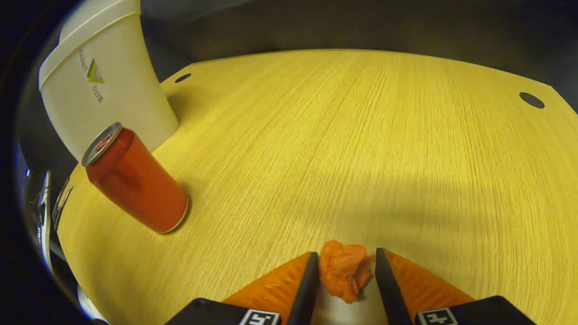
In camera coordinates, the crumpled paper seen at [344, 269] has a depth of 116mm.
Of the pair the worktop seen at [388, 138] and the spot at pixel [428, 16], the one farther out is the spot at pixel [428, 16].
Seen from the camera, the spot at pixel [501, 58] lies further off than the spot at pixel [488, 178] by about 111mm.
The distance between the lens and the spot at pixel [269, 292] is 96mm.
